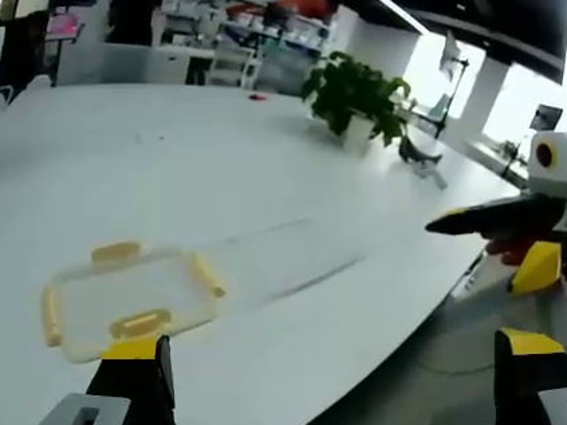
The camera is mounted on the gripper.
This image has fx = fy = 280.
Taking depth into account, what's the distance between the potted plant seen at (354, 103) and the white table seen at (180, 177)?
Approximately 56.0 cm
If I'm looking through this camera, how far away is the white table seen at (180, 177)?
Approximately 47.9 cm
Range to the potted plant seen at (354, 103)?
Approximately 78.4 cm
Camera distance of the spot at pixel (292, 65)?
Approximately 319.4 cm
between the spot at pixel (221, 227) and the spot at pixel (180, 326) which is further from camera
The spot at pixel (221, 227)
